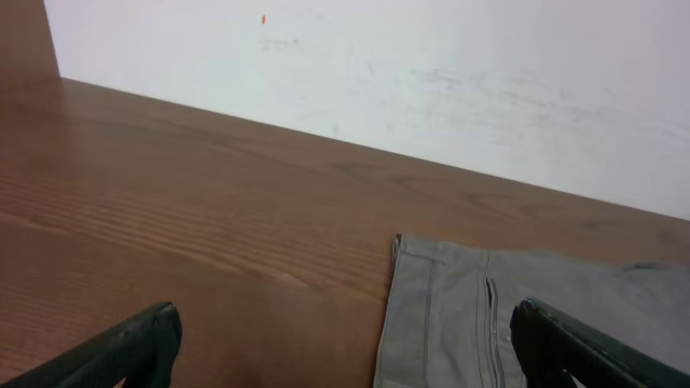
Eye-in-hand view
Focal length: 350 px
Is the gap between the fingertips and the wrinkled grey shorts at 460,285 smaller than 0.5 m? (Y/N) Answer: Y
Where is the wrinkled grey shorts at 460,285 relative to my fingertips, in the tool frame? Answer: 0.118 m to the right / 0.171 m down / 0.214 m forward
